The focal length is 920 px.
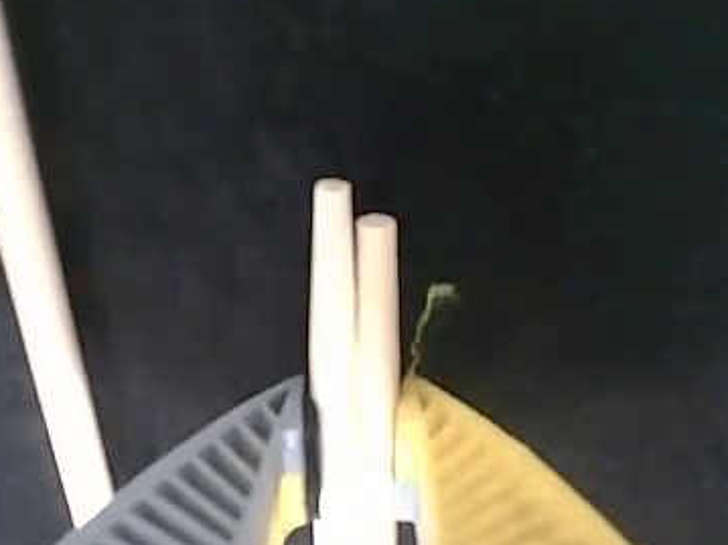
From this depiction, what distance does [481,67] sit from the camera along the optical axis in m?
0.10

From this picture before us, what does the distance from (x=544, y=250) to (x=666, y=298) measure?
0.058 feet

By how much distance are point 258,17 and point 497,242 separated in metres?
0.04

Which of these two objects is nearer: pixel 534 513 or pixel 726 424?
pixel 534 513

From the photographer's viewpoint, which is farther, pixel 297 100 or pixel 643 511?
pixel 643 511

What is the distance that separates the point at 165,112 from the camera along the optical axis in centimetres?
10.6

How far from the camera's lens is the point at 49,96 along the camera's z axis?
0.345ft

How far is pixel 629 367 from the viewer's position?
0.403 ft

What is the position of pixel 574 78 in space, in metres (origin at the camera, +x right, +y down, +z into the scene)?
(0.024, -0.022, 0.104)

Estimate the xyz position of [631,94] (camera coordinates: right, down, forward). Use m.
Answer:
(0.031, -0.020, 0.105)

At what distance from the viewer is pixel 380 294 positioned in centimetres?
11.3

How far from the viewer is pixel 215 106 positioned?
106 millimetres

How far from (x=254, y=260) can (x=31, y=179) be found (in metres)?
0.03

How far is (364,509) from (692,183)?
0.06m

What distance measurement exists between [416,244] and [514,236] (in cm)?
1.2

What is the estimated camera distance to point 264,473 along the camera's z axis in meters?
0.11

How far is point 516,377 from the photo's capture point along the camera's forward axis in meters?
0.12

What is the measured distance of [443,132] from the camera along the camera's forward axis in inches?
4.22

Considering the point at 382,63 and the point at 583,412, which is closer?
the point at 382,63

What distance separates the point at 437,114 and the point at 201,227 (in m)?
0.03

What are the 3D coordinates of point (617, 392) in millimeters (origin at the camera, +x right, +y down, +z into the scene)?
(34, 16, 125)
